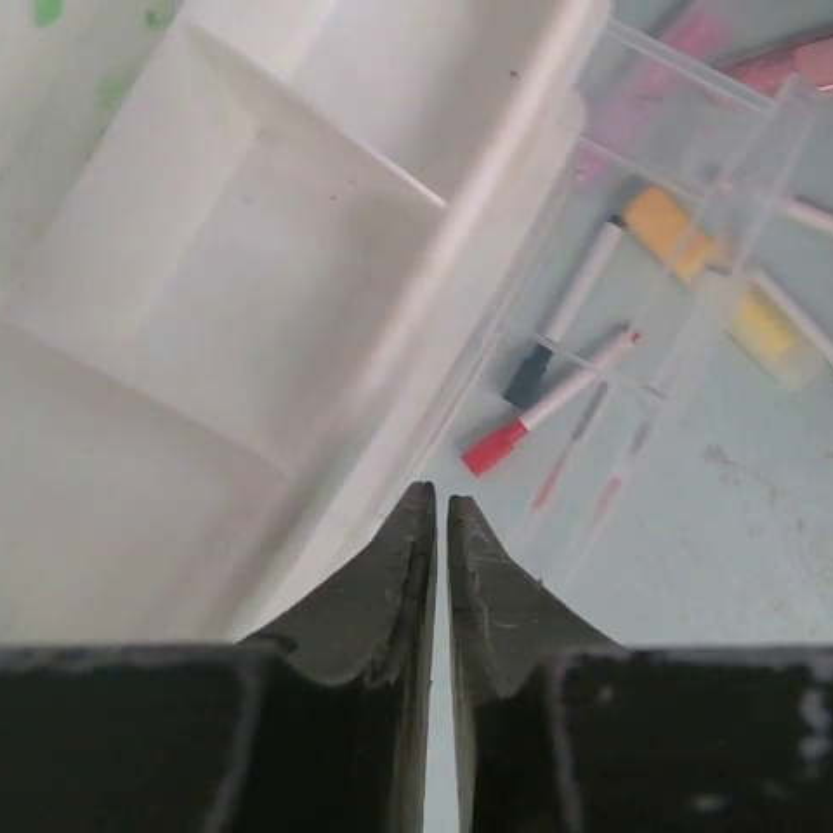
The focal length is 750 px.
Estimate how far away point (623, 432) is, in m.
0.366
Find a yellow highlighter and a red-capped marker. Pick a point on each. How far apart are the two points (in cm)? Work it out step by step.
Yellow highlighter: pixel (682, 247), depth ≈ 35.0 cm
Red-capped marker: pixel (488, 452), depth ≈ 36.1 cm
Gap across the image ≈ 13.3 cm
Depth gap = 36.1 - 35.0 = 1.1 cm
Distance = √(gap across the image² + depth gap²) = √(13.3² + 1.1²) = 13.3 cm
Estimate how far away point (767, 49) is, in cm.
36.0
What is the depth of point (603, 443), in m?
0.367
